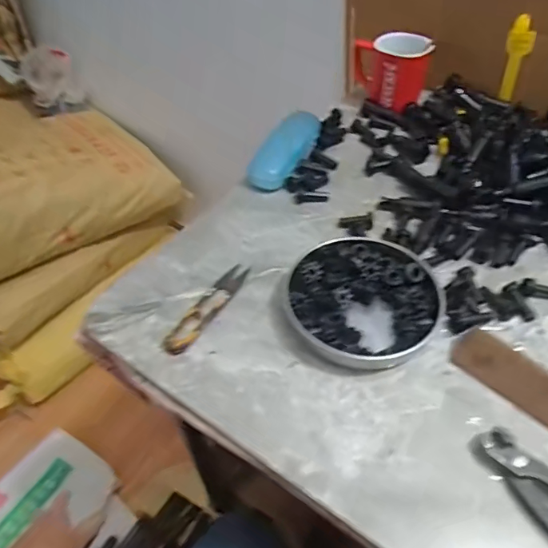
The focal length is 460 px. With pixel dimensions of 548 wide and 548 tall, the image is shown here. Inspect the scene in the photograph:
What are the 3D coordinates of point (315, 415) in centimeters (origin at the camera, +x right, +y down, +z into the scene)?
(3.3, 11.3, 37.0)

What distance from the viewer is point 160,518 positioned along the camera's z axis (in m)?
1.04

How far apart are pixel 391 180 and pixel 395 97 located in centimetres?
15.4

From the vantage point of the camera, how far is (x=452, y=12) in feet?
2.92

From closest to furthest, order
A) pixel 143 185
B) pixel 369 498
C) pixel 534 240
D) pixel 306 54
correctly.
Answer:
pixel 369 498
pixel 534 240
pixel 306 54
pixel 143 185

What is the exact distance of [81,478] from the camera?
1110mm

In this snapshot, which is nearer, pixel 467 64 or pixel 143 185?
pixel 467 64

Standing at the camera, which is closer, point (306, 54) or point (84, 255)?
point (306, 54)

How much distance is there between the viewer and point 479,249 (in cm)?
48.4

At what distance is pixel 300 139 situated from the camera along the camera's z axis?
61.2 cm

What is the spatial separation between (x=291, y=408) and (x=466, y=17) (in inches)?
34.46

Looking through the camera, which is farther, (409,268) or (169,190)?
(169,190)

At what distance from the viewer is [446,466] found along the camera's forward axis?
1.118 feet

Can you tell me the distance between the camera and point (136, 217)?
124.7 cm

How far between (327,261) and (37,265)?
3.161ft

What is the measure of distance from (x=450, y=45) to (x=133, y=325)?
807 millimetres

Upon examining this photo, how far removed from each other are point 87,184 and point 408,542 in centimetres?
106.6

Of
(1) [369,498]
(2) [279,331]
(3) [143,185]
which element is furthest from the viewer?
(3) [143,185]

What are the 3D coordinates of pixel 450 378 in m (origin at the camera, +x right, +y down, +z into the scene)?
(0.150, 0.089, 0.393)

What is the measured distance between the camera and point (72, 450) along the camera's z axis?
3.721 feet

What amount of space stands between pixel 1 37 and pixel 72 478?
117.1cm

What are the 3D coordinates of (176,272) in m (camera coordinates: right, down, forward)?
(-0.102, -0.001, 0.485)

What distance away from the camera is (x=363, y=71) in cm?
69.7
